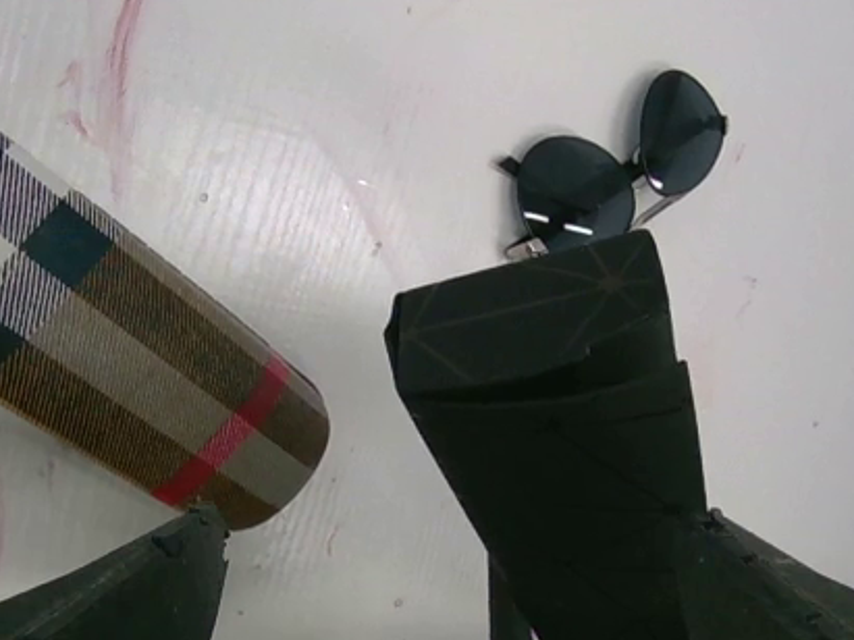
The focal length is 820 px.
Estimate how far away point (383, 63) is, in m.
0.305
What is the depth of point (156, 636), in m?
0.118
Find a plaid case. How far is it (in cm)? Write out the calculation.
Location: (67, 314)
Edge pixels: (14, 411), (127, 231)
Apparent size = √((127 - 14)² + (411 - 231)²) = 213 px
Physical size ≈ 5.9 cm
Depth = focal length · physical size / apparent size = 820 · 5.9 / 213 = 22.7 cm
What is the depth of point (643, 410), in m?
0.148
